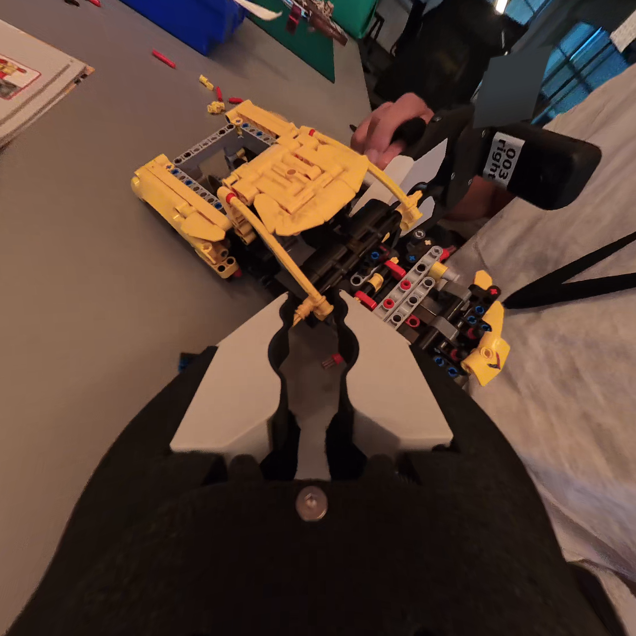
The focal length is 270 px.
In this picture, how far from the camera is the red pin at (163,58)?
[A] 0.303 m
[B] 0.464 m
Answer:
A
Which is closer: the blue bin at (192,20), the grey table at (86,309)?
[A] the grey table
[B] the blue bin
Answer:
A
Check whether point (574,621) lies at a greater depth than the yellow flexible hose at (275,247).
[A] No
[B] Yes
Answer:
A
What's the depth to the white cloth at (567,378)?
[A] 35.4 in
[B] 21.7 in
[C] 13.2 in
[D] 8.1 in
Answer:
D
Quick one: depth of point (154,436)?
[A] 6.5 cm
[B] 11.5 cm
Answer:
A
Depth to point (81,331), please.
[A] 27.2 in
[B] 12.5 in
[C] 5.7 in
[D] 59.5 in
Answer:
C
